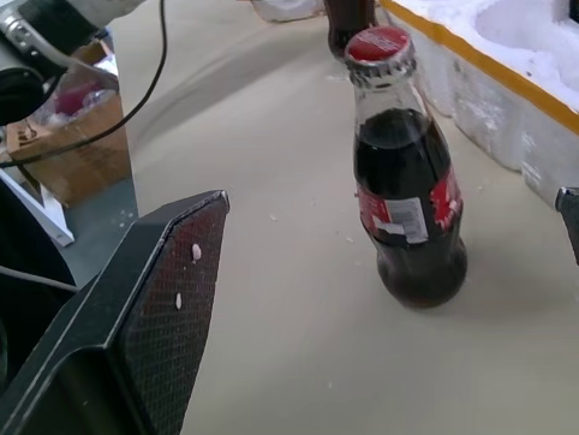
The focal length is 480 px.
- How wide is the cola bottle @ (410,200), so I know how far to open the claw? Tell me briefly.
- The estimated width of the cola bottle @ (410,200) is 0.046 m.
- Estimate the camera's range to the cola bottle @ (410,200). Tell me briefly.
- The cola bottle @ (410,200) has a depth from the camera of 0.227 m.
